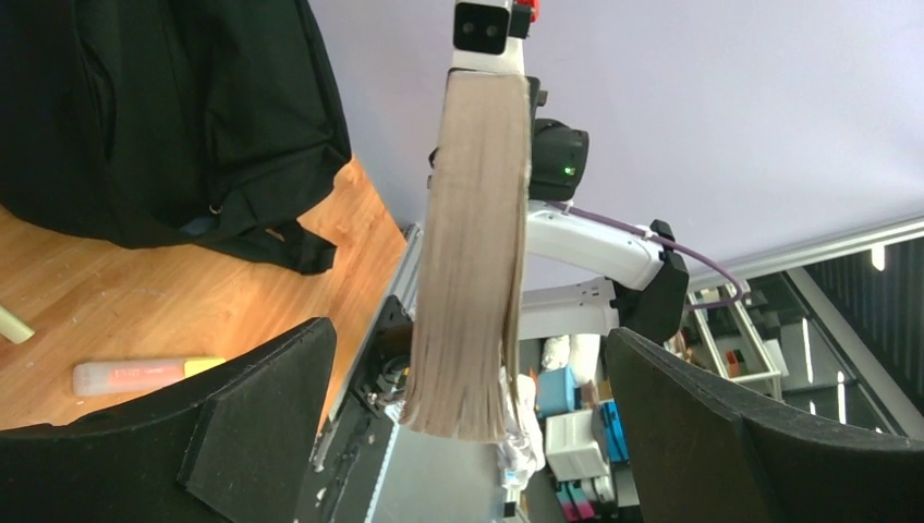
Work out how far the pages seen at 474,251 is from the camera's viewpoint.
14.8 cm.

